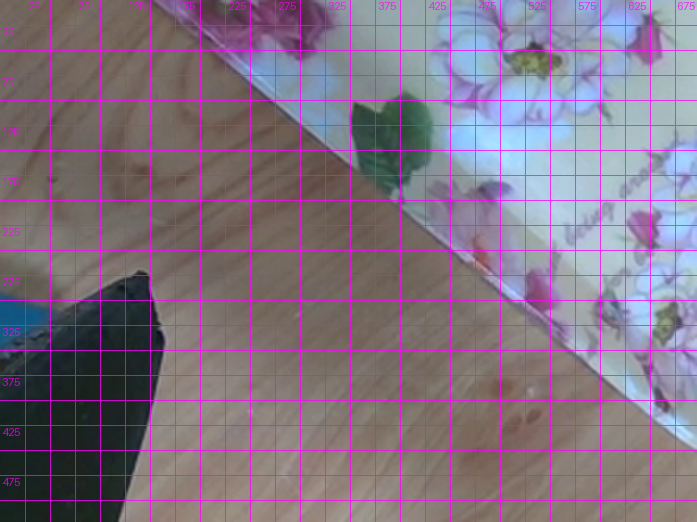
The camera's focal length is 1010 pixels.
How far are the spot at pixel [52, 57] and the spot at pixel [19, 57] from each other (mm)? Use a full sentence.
As the crow flies, the spot at pixel [52, 57] to the spot at pixel [19, 57] is 6 millimeters.
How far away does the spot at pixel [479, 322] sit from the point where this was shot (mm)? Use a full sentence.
The range from the camera to the spot at pixel [479, 322] is 222 millimeters.
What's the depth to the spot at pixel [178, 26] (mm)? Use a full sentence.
Along the camera's viewing axis, the spot at pixel [178, 26] is 191 millimeters out.
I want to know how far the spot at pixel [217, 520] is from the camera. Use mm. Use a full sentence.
The estimated depth of the spot at pixel [217, 520] from the camera is 241 millimeters.
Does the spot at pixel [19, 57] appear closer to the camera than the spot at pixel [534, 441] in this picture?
Yes.
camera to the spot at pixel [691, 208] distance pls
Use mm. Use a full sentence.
Looking through the camera, the spot at pixel [691, 208] is about 209 millimeters away.
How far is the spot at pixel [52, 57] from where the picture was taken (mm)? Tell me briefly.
The spot at pixel [52, 57] sits 192 millimeters from the camera.
